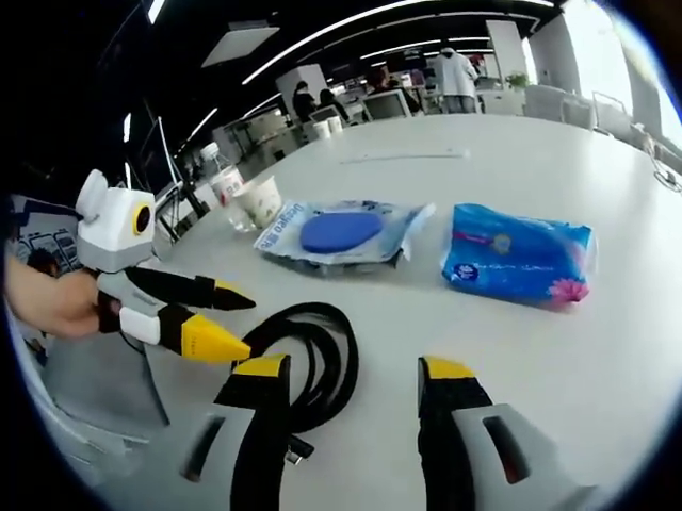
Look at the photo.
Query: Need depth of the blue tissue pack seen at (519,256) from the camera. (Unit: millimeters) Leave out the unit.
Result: 148
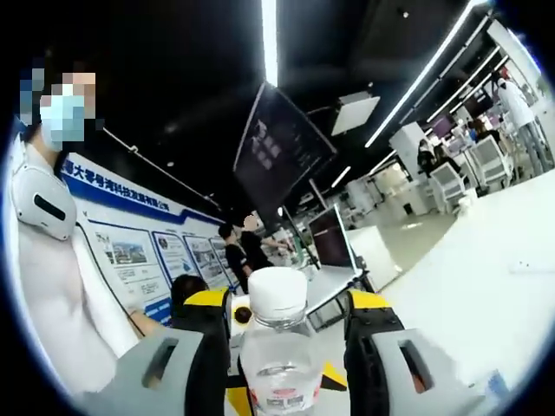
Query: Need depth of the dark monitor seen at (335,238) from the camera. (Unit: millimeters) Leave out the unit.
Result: 643
